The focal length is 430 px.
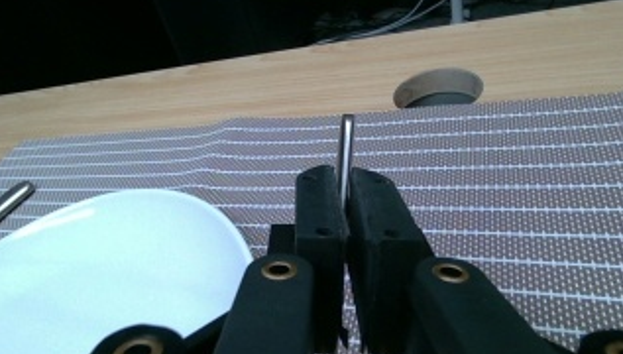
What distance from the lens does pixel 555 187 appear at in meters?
0.174

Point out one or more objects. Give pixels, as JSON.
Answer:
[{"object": "thin metal utensil", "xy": [346, 146]}]

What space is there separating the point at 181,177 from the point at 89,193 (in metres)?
0.070

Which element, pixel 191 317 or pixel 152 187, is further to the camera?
pixel 152 187

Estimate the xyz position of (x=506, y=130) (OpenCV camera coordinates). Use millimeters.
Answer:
(94, -22, 206)

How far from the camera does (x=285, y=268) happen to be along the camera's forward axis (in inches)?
2.81

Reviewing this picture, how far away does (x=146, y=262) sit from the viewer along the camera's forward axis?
20.5 cm

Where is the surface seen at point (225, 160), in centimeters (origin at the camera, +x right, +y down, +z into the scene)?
(-5.2, -1.0, 25.7)

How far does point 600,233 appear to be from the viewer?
15.3cm

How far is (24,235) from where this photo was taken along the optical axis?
229mm

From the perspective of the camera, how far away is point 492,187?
18.3 centimetres

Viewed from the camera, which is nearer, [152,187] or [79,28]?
[152,187]

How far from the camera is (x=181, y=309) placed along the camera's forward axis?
0.178 m

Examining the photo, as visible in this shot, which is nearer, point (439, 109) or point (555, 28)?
point (439, 109)

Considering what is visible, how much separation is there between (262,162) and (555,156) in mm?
146

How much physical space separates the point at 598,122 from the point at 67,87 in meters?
0.472

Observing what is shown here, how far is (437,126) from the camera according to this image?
8.81 inches

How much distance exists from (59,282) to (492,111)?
237mm
